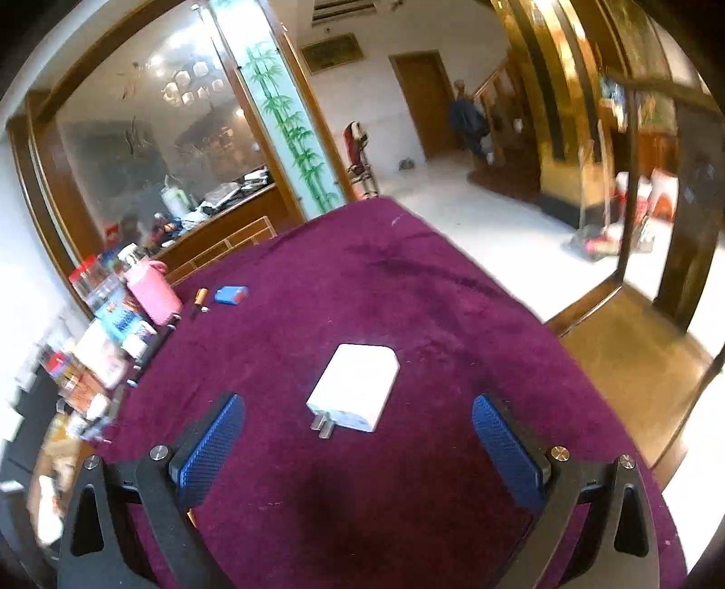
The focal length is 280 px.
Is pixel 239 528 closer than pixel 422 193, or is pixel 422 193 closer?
pixel 239 528

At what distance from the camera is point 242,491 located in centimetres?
16.4

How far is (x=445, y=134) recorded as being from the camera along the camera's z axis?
384.1cm

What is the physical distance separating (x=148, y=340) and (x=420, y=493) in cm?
57.1

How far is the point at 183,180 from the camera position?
1061 mm

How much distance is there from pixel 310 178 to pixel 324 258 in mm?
962

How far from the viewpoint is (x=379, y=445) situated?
16.6 cm

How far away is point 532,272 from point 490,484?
149.0 cm

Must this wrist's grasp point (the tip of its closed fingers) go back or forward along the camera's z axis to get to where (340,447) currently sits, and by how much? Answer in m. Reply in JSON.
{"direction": "forward", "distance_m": 0.045}

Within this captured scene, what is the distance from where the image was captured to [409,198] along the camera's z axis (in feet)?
9.233

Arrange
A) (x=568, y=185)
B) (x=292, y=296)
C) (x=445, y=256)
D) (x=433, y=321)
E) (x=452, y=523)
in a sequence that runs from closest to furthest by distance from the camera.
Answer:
(x=452, y=523) < (x=433, y=321) < (x=445, y=256) < (x=292, y=296) < (x=568, y=185)

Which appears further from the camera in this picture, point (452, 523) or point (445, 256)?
point (445, 256)

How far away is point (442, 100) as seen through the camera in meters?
3.504

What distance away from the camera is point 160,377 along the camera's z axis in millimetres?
334

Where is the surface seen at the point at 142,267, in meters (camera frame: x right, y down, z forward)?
(-0.431, -0.089, 0.429)

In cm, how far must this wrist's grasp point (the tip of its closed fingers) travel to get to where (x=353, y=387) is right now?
5.3

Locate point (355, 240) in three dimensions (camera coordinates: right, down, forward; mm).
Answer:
(-5, -115, 439)

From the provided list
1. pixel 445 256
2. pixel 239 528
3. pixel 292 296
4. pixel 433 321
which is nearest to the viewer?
pixel 239 528

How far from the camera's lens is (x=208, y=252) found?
3.600 ft

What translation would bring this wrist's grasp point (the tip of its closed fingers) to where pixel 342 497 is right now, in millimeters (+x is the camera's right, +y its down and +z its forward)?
(-11, 77, 15)

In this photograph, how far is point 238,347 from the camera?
318 mm

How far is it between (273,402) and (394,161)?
4.488m

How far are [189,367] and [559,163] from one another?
6.918 feet

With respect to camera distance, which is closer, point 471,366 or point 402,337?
point 471,366

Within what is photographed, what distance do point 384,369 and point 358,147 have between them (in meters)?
3.142

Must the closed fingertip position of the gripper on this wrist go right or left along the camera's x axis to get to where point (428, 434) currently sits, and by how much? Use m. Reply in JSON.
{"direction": "right", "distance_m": 0.043}

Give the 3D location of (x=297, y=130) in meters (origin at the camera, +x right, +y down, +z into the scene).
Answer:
(-0.277, -0.827, 1.054)
